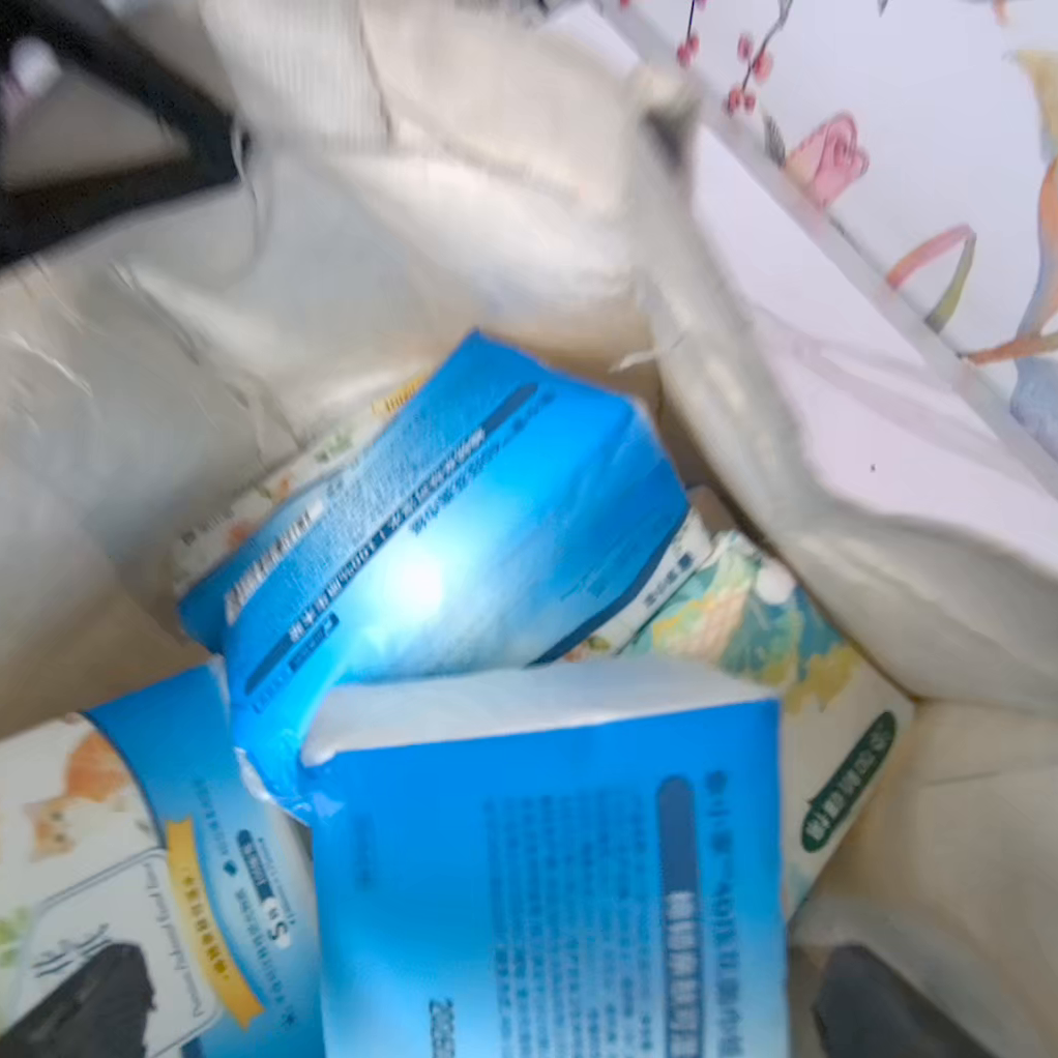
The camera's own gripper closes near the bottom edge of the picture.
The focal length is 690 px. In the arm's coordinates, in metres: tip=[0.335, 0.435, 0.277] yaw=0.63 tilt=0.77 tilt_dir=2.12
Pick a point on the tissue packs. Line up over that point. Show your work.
Tissue packs: pixel (542, 913)
Going straight down, the gripper lands at: (471, 952)
Gap right in the image ≈ 0.013 m
Gap up in the image ≈ 0.006 m
Image right, in the arm's axes = (cos(yaw), sin(yaw)) = (cos(0.63), sin(0.63)) = (0.808, 0.589)
Image up, in the arm's axes = (-sin(yaw), cos(yaw)) = (-0.589, 0.808)
Move = gap right × image right + gap up × image up = 0.013 × (0.808, 0.589) + 0.006 × (-0.589, 0.808) = (0.007, 0.013) m
Goal = tip + move = (0.335, 0.435) + (0.007, 0.013) = (0.342, 0.448) m
Distance to move = √(0.007² + 0.013²) = 0.015 m
Lined up already (within 0.02 m)? 0.015 < 0.02, so yes
